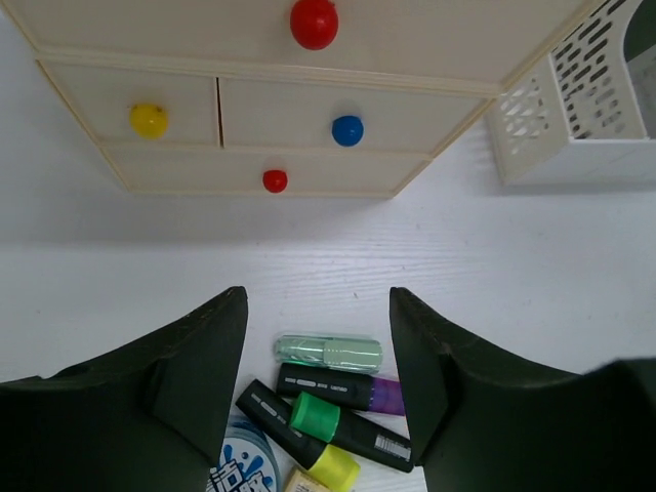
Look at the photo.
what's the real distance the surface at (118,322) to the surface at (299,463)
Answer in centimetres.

17.0 cm

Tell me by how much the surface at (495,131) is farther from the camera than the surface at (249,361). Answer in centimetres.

9.6 cm

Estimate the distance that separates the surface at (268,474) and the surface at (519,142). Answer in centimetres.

34.8 cm

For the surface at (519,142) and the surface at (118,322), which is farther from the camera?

The surface at (519,142)

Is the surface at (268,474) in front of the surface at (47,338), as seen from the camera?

Yes

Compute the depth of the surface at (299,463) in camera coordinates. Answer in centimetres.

29.2 cm

